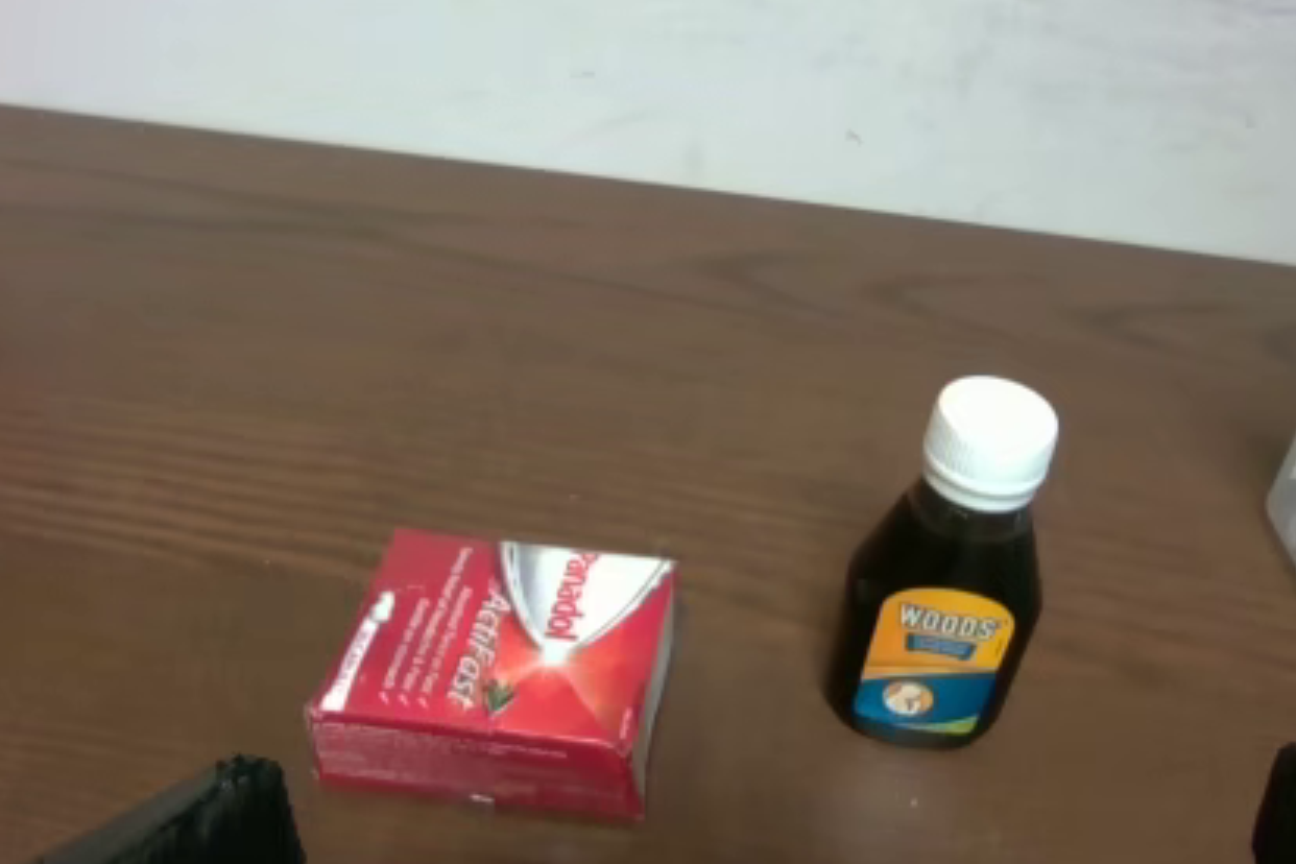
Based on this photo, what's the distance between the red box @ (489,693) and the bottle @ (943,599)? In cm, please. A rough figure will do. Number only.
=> 12
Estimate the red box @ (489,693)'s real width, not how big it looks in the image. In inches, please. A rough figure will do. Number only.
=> 3
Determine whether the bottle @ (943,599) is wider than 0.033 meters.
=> yep
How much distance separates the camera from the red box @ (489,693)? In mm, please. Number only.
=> 261
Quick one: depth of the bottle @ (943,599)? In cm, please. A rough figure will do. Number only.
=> 26
